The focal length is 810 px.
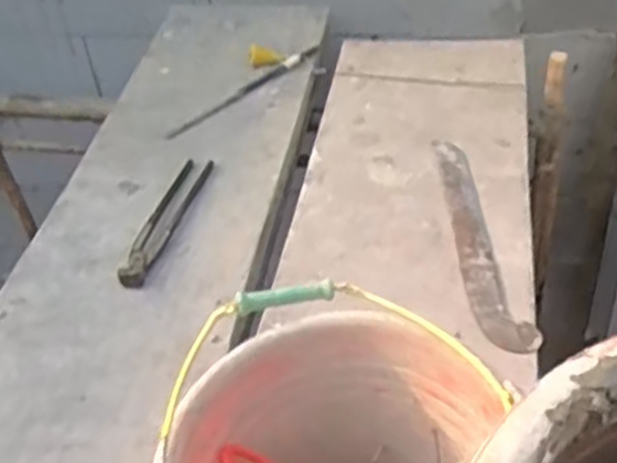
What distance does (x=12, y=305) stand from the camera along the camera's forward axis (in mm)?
992

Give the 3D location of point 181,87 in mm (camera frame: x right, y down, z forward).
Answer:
(-214, -242, 1366)

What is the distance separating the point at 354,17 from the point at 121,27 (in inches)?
20.18

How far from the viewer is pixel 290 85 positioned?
133.4 cm

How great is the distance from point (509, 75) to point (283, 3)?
21.77 inches

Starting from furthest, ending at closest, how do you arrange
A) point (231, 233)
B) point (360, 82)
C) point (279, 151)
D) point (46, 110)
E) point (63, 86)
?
point (63, 86) → point (46, 110) → point (360, 82) → point (279, 151) → point (231, 233)

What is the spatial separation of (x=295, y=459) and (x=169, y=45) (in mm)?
992

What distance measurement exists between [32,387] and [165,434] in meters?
0.382

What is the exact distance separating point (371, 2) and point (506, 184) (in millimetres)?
718

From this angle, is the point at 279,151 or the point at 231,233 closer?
the point at 231,233

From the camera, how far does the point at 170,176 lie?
1146 mm

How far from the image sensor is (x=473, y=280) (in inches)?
37.04

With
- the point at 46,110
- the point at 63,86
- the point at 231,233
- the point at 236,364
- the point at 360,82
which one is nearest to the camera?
the point at 236,364

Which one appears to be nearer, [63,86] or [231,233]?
[231,233]

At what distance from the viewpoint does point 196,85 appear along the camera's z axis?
4.517 feet

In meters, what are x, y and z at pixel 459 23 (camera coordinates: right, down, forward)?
(0.309, -0.424, 1.637)

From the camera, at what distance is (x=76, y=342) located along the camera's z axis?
0.941m

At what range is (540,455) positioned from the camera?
0.278 m

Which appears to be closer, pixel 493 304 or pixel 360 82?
pixel 493 304

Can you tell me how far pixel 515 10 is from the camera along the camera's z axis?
1.581 m

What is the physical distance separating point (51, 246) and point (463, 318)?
542mm

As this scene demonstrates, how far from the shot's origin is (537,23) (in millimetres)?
1597

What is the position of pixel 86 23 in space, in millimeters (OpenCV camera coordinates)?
(-480, -449, 1765)
